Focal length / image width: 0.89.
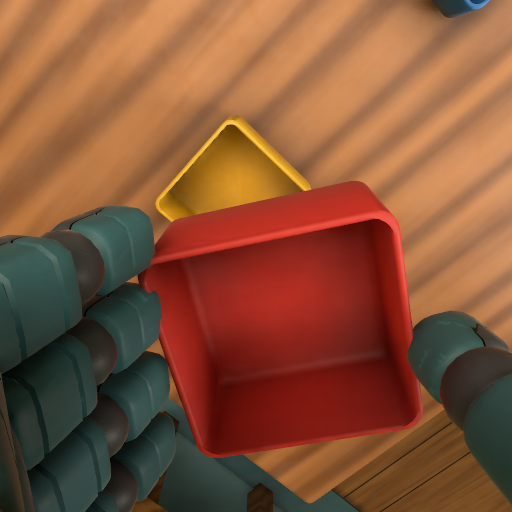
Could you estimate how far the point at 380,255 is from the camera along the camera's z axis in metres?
0.182

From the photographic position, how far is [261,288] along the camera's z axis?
20.9 cm

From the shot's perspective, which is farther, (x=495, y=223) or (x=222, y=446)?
(x=495, y=223)

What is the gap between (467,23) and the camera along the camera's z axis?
0.342 m

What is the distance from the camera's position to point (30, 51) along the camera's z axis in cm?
35.8

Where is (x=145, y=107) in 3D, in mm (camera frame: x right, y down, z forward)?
(-89, -120, 370)

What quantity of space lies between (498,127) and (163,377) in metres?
0.337

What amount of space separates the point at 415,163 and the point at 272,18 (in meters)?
0.161

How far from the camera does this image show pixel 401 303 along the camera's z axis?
158 millimetres

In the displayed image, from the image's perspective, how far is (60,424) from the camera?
12.0cm

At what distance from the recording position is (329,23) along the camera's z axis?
34.5cm

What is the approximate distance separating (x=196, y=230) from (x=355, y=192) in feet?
0.201

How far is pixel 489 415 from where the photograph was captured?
121mm

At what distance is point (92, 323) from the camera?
0.140 meters

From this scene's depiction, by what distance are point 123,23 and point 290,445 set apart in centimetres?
32.3

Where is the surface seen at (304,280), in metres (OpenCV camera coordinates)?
(0.022, 0.011, 0.207)

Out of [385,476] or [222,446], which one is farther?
[385,476]

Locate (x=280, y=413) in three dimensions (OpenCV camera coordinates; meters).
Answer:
(0.011, 0.068, 0.198)

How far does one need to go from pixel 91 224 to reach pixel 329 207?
0.259 feet

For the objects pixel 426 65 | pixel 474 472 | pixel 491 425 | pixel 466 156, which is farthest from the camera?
pixel 474 472

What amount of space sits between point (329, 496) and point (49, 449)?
1.579 meters

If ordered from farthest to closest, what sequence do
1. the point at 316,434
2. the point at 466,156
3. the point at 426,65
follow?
the point at 466,156, the point at 426,65, the point at 316,434

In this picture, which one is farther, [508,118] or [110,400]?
[508,118]
